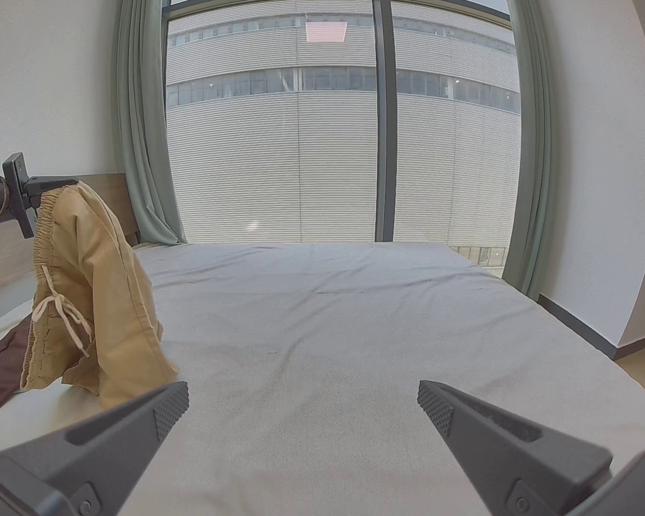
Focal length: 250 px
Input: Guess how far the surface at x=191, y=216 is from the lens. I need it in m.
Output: 1.5 m
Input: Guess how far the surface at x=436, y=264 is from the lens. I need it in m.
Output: 1.1 m
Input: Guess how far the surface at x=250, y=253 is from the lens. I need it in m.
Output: 1.3 m
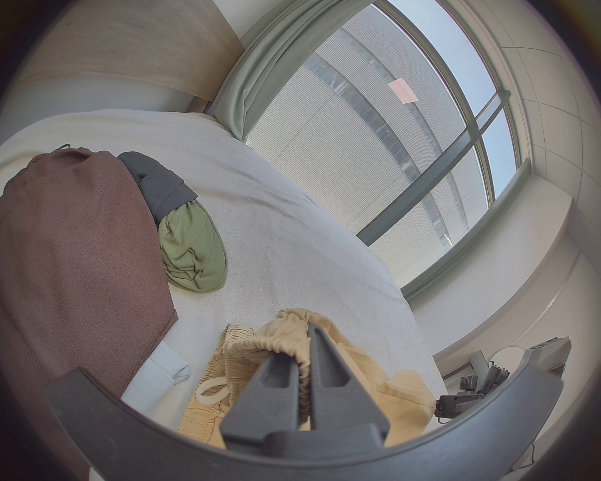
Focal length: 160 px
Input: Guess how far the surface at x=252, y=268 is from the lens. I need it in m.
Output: 0.3 m
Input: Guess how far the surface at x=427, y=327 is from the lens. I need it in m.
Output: 1.4 m
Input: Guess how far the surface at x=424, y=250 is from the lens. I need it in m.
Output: 1.6 m
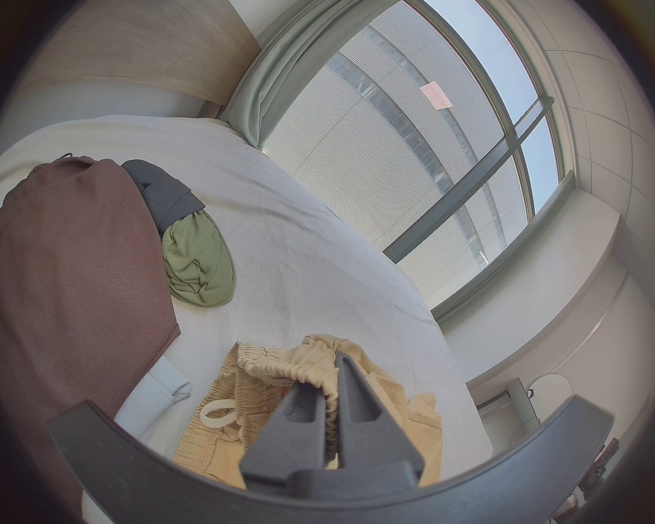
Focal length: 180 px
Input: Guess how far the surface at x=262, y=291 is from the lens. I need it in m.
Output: 0.3 m
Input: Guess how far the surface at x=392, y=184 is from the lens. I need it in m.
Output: 1.2 m
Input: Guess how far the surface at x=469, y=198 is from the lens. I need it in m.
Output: 1.2 m
